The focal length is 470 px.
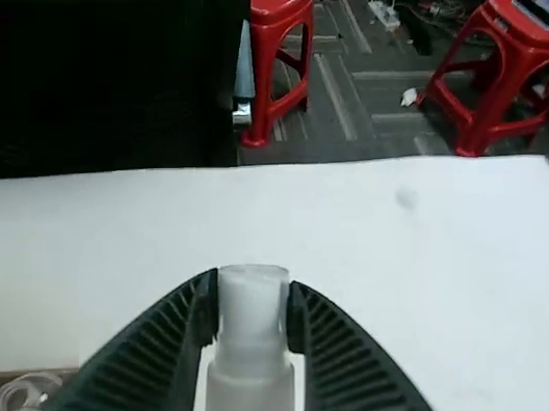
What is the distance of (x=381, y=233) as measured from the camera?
1.518 feet

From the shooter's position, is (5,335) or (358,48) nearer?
(5,335)

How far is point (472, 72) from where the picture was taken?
1.737m

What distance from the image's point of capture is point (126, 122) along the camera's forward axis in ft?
1.996

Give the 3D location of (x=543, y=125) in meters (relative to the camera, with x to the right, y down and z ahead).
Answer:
(0.938, -0.280, 1.665)

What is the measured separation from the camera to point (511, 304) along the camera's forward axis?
428 millimetres

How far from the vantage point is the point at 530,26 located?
1312 millimetres

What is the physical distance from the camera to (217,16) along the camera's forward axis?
49.5cm

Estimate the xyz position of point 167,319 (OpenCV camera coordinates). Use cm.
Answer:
(-2.6, 2.7, 11.1)

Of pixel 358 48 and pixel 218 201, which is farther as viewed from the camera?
pixel 358 48

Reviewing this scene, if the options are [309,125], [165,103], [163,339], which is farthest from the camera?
[309,125]

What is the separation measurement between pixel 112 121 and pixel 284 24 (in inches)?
31.82

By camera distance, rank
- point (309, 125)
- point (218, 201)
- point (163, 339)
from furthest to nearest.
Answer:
point (309, 125)
point (218, 201)
point (163, 339)

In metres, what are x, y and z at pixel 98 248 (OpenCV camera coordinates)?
(-0.160, 0.039, 0.424)

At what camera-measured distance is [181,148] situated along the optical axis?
67.6 centimetres

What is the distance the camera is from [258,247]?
44.0 cm

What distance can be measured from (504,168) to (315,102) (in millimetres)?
1150

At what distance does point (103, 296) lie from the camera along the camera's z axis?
397 mm

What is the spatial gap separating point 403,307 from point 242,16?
0.343 m

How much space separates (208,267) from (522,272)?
29.8cm

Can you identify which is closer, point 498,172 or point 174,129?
point 498,172

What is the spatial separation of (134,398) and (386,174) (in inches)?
17.73

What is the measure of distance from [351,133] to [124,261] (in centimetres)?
123.3
